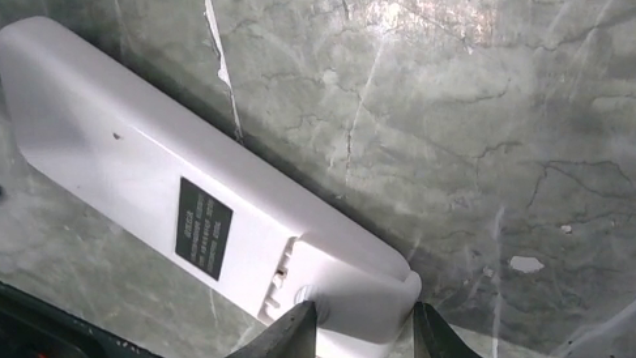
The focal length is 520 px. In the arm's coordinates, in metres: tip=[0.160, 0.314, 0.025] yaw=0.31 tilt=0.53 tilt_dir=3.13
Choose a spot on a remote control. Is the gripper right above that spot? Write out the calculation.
Remote control: pixel (105, 153)
Spot straight below the gripper: (363, 312)
Offset right in the image ≈ -0.079 m
Offset up in the image ≈ 0.037 m
Image right, in the arm's axes = (cos(yaw), sin(yaw)) = (cos(0.31), sin(0.31)) = (0.952, 0.305)
Image up, in the arm's axes = (-sin(yaw), cos(yaw)) = (-0.305, 0.952)
Move = offset right × image right + offset up × image up = -0.079 × (0.952, 0.305) + 0.037 × (-0.305, 0.952) = (-0.086, 0.011) m
Goal = tip + move = (0.160, 0.314) + (-0.086, 0.011) = (0.074, 0.325) m
Distance to move = √((-0.086)² + 0.011²) = 0.087 m
Lined up (within 0.02 m)? 0.087 ≥ 0.02, so no
